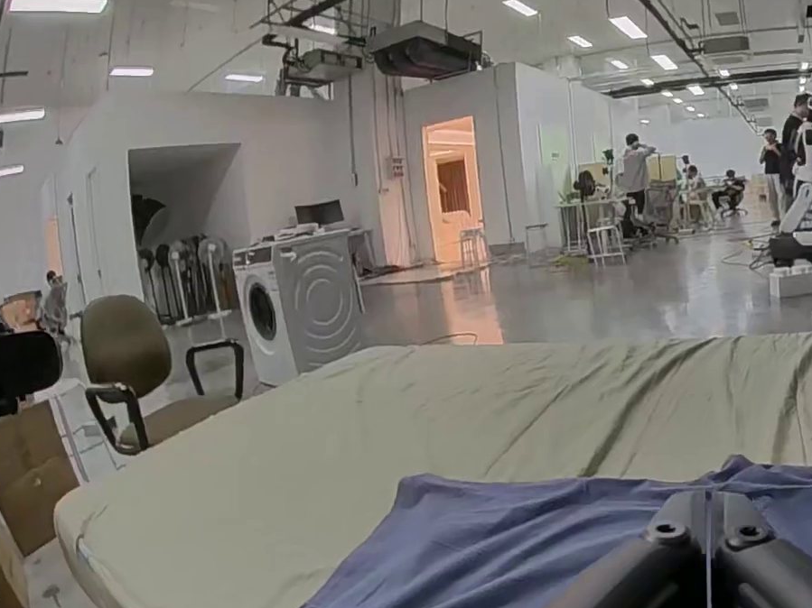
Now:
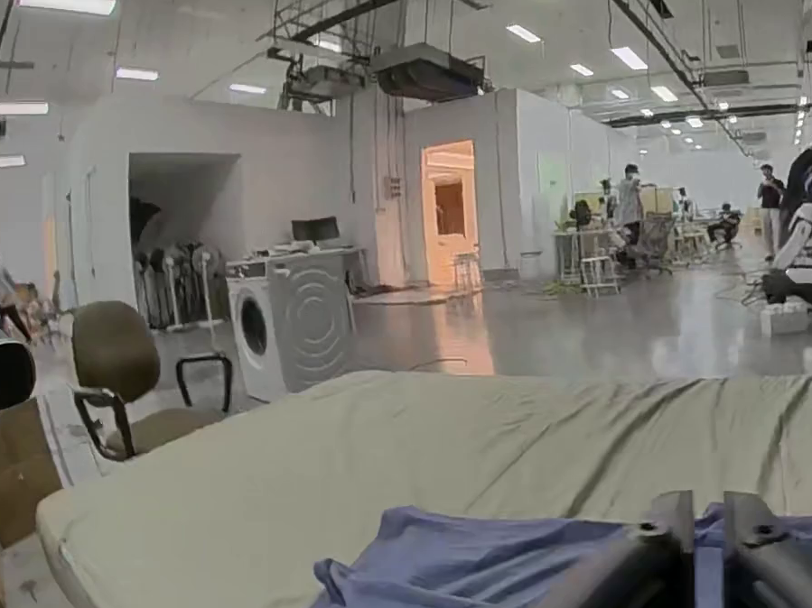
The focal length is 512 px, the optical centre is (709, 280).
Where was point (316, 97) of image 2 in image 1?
[314, 81]
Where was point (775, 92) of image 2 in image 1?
[776, 58]
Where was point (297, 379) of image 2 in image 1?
[308, 361]
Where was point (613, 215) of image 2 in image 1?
[617, 185]
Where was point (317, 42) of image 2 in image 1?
[312, 26]
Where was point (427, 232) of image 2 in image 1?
[431, 210]
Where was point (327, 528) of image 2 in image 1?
[343, 501]
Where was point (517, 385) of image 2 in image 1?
[528, 352]
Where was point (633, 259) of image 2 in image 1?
[639, 228]
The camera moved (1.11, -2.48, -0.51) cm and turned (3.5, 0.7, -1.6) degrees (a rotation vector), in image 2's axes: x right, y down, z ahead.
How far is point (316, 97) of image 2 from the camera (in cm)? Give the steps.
In image 1: (314, 81)
Lens distortion: too large to triangulate
Depth by eye ~ 608.2 cm
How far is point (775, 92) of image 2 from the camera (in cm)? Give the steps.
In image 1: (776, 58)
Lens distortion: too large to triangulate
Depth by eye ~ 775.9 cm
